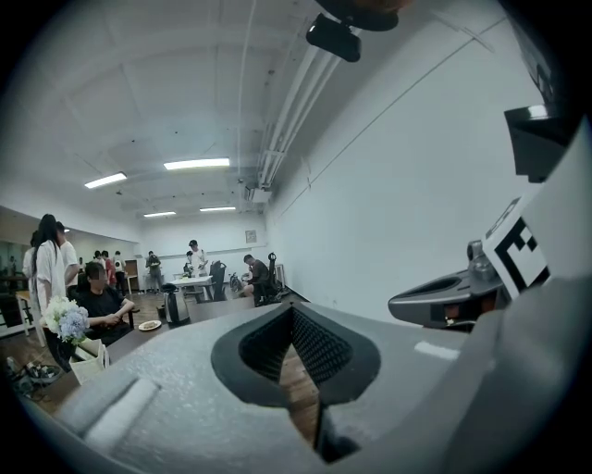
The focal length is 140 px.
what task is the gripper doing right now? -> No clear task is underway, since the gripper isn't holding anything.
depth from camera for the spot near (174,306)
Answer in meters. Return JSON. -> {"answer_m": 0.65}
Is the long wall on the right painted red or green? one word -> White
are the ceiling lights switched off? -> No, the ceiling lights are on.
